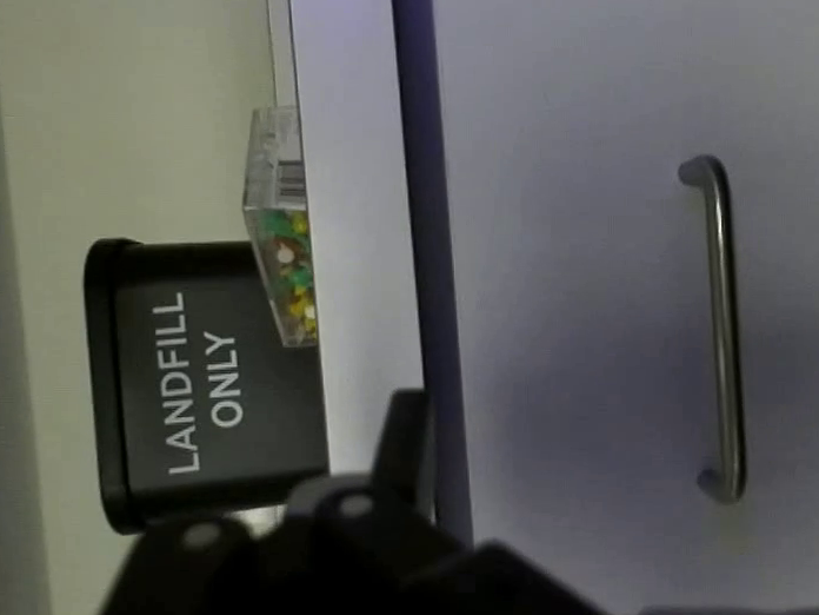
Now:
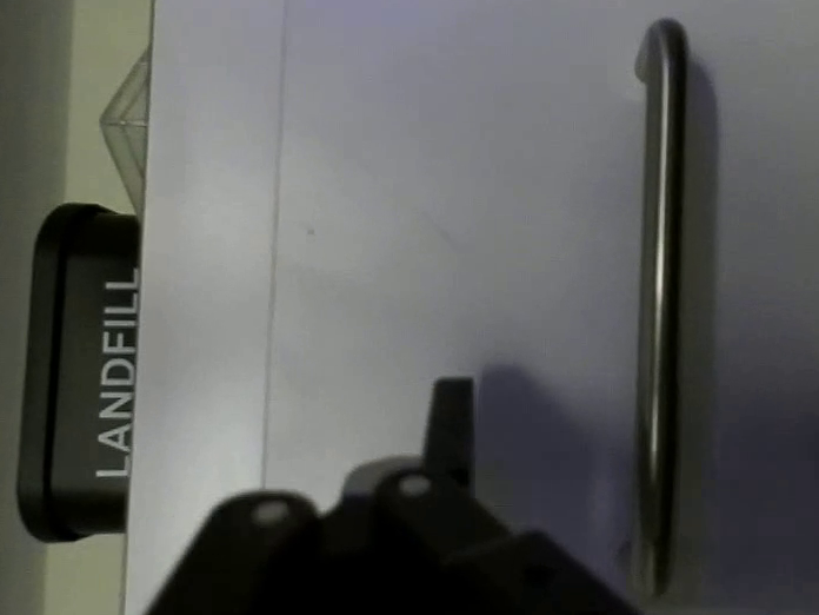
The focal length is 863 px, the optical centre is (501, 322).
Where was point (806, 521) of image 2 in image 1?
[800, 448]
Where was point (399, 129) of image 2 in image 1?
[525, 228]
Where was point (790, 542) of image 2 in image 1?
[792, 461]
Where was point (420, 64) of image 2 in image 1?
[534, 184]
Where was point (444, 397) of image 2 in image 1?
on the gripper
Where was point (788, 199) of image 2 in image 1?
[773, 256]
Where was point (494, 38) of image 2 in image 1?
[580, 163]
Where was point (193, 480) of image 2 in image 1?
hidden
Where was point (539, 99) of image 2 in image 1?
[613, 201]
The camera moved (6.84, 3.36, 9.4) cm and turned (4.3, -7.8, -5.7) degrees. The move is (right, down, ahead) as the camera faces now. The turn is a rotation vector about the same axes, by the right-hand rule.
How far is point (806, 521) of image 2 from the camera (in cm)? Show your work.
Match in image 1: (800, 448)
Lens distortion: small
Without the rotation = (800, 448) rotated by (-4.3, 7.8, 5.7) degrees = (926, 562)
Parallax in x = 926 - 806 = 120 px
Pixels from centre = 926 - 501 = 425 px
Depth = (focal length · move right - pixels from centre · move ahead) / parallax = (863 · 6.84 - 425 · 9.4) / 120 = (5902.92 - 3995) / 120 = 1907.92 / 120 = 15.9 cm
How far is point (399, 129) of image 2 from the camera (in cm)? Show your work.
Match in image 1: (525, 228)
Lens distortion: small
Without the rotation = (525, 228) rotated by (-4.3, 7.8, 5.7) degrees = (649, 301)
Parallax in x = 649 - 399 = 250 px
Pixels from centre = 649 - 501 = 148 px
Depth = (focal length · move right - pixels from centre · move ahead) / parallax = (863 · 6.84 - 148 · 9.4) / 250 = (5902.92 - 1391.2) / 250 = 4511.72 / 250 = 18.0 cm
